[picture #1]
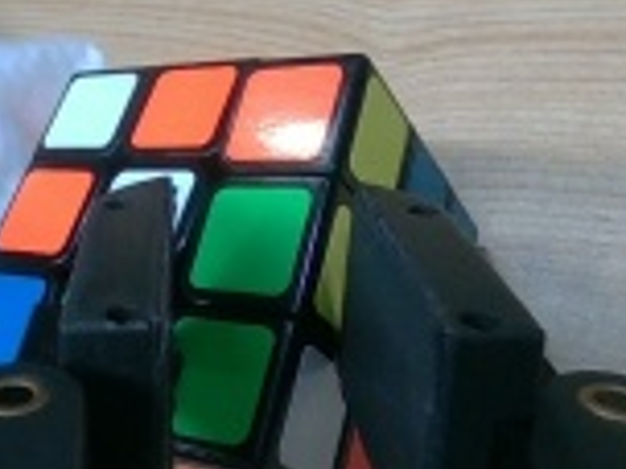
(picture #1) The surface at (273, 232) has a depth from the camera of 9.8 centimetres.
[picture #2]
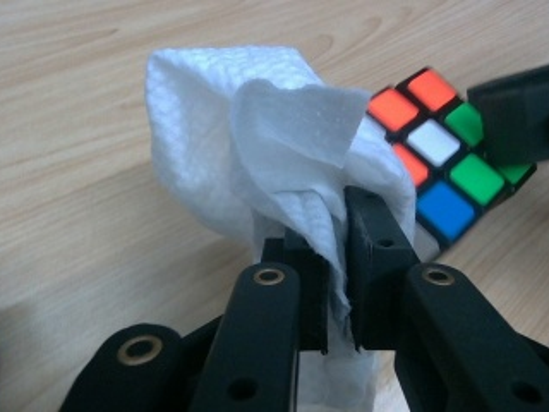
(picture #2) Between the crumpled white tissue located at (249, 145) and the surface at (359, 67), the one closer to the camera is the crumpled white tissue located at (249, 145).
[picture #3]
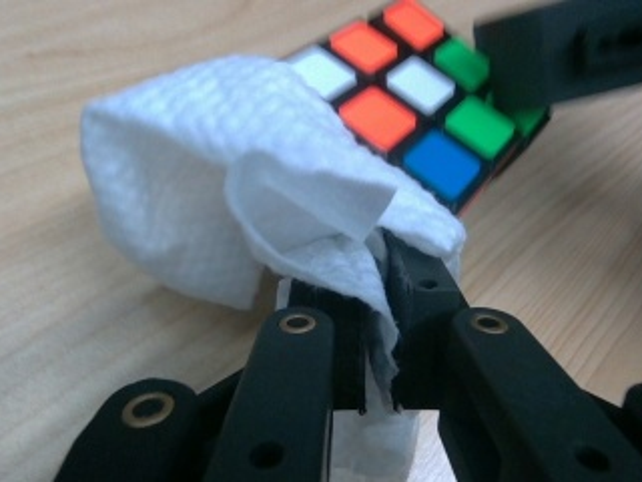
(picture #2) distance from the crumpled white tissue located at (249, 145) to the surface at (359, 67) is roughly 18.1 centimetres
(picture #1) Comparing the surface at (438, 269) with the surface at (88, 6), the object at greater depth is the surface at (88, 6).
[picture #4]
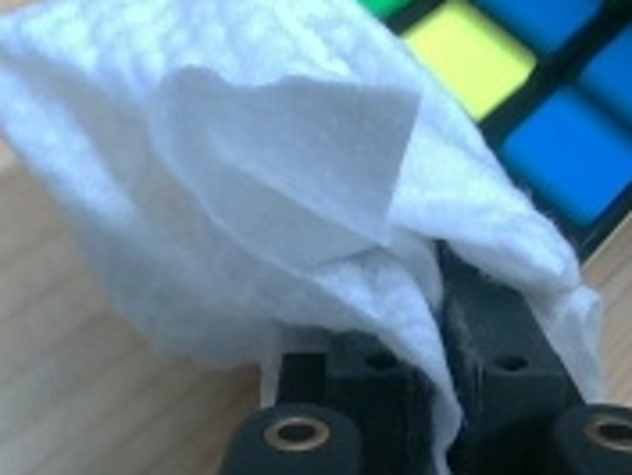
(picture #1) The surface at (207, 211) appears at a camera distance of 10.2 centimetres.
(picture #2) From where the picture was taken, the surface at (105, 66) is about 20.3 centimetres away.
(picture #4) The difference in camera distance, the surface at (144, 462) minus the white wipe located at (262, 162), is 4.3 centimetres.
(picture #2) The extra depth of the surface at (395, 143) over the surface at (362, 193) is 3.2 centimetres.
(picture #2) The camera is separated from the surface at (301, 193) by 8.3 centimetres.
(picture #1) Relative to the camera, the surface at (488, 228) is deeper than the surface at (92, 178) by 5.1 centimetres.
